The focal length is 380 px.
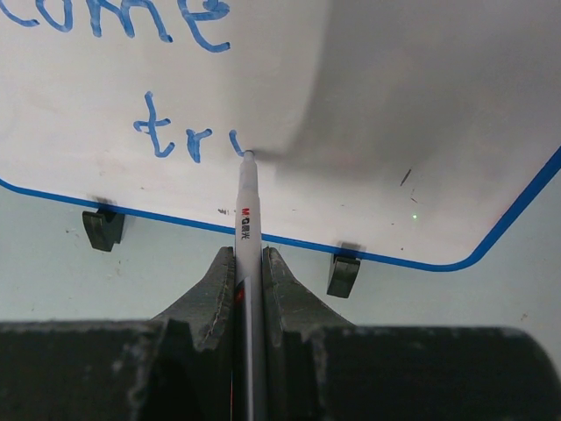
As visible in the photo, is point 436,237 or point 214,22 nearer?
point 214,22

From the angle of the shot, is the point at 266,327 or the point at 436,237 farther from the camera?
the point at 436,237

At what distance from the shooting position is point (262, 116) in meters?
0.16

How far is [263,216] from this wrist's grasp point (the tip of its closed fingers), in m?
0.07

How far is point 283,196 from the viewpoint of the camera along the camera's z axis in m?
0.20

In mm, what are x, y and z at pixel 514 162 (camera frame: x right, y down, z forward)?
(94, -19, 158)

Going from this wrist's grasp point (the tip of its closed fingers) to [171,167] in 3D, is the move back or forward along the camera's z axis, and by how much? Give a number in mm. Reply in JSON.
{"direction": "forward", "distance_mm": 46}

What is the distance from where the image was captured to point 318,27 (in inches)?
5.14

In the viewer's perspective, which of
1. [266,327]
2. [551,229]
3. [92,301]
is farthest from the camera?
[92,301]

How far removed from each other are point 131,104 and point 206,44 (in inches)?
2.00

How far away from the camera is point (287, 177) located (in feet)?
0.61

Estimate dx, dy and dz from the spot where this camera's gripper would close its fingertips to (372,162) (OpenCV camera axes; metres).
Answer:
(0.052, -0.039, 0.022)

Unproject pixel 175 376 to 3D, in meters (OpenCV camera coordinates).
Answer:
(-0.014, 0.021, 0.047)

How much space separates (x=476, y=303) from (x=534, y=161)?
0.365ft

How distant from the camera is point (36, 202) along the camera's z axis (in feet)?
0.83

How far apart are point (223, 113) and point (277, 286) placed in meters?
0.09

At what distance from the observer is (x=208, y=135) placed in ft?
0.57

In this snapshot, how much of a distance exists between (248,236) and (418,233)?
0.10 metres

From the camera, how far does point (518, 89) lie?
0.14 m

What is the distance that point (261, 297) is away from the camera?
0.371ft

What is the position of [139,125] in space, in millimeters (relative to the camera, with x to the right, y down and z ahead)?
(-68, -41, 177)

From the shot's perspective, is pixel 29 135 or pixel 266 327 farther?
pixel 29 135

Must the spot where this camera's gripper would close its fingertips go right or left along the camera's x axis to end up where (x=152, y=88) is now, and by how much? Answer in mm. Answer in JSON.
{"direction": "left", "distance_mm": 44}

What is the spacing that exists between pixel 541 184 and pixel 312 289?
0.437 ft

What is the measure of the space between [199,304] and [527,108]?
0.436 ft

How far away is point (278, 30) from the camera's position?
5.25 inches

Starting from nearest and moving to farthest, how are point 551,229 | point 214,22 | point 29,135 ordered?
point 214,22
point 29,135
point 551,229
